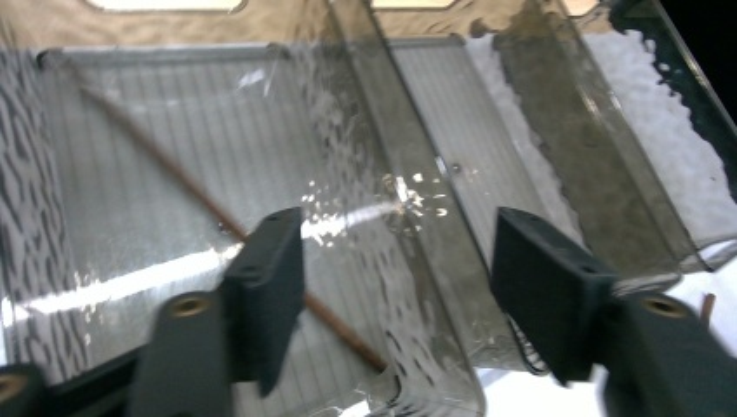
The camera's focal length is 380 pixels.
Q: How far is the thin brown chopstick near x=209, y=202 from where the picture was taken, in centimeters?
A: ~22.0 centimeters
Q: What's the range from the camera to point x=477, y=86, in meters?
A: ~0.343 meters
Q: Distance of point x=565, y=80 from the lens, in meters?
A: ~0.283 meters
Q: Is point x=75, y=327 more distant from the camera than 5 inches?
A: Yes
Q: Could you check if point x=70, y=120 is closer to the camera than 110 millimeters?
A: No
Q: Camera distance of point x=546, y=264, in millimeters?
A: ~78 millimeters
